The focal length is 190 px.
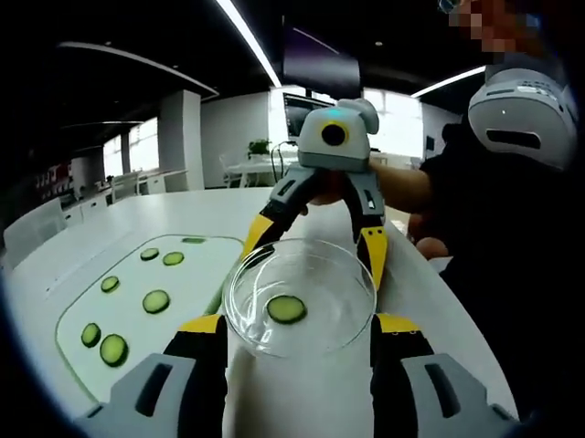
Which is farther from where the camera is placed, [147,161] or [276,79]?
[147,161]

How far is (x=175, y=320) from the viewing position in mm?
128

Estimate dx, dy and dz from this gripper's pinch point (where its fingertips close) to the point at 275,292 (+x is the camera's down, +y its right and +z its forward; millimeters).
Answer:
(14, -18, 46)

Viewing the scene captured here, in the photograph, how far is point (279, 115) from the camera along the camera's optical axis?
408.1cm

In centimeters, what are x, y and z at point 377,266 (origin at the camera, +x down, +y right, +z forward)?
(3.5, 6.3, 14.1)

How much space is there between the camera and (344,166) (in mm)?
199

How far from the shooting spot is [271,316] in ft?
0.48

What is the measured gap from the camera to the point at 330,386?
9.0 centimetres

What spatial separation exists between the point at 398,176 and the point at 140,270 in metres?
0.43

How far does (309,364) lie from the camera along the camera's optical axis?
0.355 ft

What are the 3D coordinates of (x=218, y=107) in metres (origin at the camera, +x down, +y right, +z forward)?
(-2.997, -2.079, 4.045)

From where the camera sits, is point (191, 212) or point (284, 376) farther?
point (191, 212)

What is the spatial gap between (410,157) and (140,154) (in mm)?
7303

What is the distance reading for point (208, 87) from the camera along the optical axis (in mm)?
3227

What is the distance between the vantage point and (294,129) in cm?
79.3

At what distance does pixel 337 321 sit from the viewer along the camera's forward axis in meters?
0.14

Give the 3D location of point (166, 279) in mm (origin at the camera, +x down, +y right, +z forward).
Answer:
(67, -154, 182)

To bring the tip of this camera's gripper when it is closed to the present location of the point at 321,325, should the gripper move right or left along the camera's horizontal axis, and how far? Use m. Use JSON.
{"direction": "right", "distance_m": 0.021}

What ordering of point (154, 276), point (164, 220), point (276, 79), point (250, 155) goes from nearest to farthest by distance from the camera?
point (154, 276), point (164, 220), point (250, 155), point (276, 79)

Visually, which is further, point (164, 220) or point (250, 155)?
point (250, 155)

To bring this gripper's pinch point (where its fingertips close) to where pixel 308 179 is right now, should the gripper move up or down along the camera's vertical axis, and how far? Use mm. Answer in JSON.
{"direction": "up", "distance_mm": 97}

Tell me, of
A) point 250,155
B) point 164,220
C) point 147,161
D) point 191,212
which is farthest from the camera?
point 147,161

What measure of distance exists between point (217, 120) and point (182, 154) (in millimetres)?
1450

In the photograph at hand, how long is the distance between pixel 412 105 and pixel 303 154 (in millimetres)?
5591

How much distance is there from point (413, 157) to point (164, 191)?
5514mm

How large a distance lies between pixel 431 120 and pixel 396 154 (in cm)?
166.6

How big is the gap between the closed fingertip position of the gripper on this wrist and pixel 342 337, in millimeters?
53
